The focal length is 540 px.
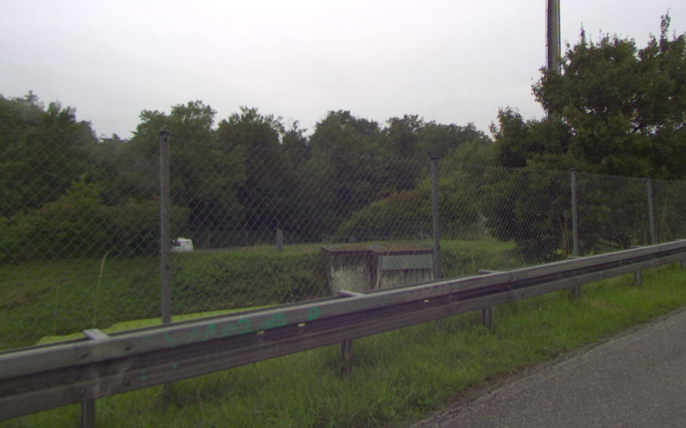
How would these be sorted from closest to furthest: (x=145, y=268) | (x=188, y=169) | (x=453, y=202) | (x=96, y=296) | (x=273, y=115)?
(x=96, y=296)
(x=145, y=268)
(x=453, y=202)
(x=188, y=169)
(x=273, y=115)

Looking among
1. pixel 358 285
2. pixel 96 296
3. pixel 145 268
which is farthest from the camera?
pixel 358 285

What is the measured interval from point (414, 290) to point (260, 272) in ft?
38.4

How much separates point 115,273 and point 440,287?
24.2 metres

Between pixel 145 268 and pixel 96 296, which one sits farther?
pixel 145 268

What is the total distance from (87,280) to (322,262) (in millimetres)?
16872

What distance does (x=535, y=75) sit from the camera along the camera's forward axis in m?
19.4

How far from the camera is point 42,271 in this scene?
35128mm

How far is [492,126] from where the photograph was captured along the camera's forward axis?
2071 cm

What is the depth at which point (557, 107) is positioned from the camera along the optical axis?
18.8 metres

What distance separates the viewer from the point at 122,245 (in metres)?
38.8

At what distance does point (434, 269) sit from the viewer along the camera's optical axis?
1638 inches

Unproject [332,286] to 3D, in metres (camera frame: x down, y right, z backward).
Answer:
(5.33, -0.79, -41.12)

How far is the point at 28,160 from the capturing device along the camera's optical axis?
5249 cm

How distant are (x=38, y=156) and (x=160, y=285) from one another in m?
23.4

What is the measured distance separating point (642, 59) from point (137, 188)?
5444 centimetres

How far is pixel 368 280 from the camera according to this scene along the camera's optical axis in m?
41.7

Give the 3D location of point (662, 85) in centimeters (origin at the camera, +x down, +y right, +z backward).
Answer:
(-369, 950, -1582)

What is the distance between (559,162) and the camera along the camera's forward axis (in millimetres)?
16441

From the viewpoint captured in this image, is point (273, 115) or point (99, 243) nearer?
point (99, 243)

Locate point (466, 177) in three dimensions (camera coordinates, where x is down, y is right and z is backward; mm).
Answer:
(-3753, 13104, -56872)

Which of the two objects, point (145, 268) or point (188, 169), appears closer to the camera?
point (145, 268)

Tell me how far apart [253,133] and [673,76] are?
60563 mm
